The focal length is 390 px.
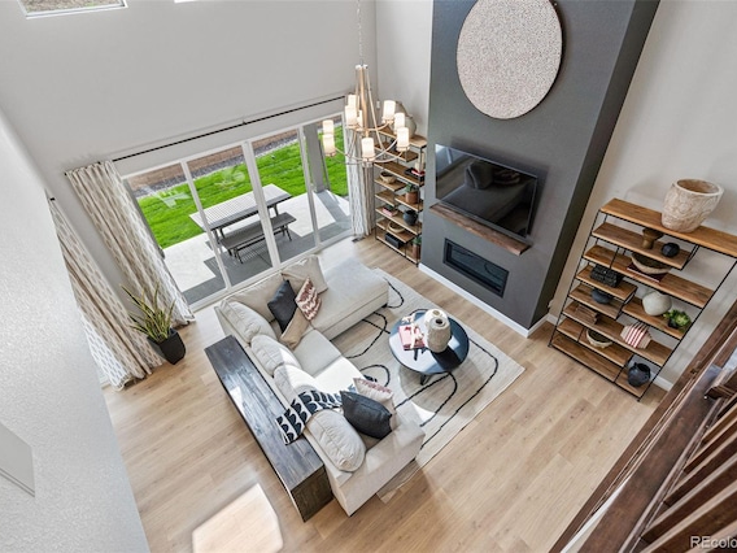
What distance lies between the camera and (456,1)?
3.74 metres

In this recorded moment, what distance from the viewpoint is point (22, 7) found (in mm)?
3118

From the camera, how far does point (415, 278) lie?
5.81 metres

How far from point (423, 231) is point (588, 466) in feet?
10.9

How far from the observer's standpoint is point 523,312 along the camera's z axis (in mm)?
4726

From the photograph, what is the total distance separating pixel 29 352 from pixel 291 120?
4.57m

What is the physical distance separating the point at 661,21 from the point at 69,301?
15.6 feet

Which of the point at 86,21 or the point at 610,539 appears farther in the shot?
the point at 86,21

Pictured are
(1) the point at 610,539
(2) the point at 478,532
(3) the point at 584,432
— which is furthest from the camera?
(3) the point at 584,432

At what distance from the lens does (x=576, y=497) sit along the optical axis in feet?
11.3

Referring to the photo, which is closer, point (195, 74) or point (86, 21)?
point (86, 21)

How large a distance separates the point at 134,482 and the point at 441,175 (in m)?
4.60

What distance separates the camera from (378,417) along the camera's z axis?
123 inches

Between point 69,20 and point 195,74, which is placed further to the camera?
point 195,74

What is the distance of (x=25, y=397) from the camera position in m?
0.91

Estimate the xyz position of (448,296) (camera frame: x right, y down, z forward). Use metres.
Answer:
(1.12, 0.28, 5.48)

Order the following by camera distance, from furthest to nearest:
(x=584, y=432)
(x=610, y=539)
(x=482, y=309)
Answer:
1. (x=482, y=309)
2. (x=584, y=432)
3. (x=610, y=539)

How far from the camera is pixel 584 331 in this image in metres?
4.40

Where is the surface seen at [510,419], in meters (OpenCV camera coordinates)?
(1.45, 1.47, 4.01)

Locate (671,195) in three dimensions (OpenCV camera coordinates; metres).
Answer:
(2.38, -0.64, 3.12)

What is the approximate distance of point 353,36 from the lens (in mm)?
5114

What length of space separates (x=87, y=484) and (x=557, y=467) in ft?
12.3

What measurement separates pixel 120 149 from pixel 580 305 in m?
5.19
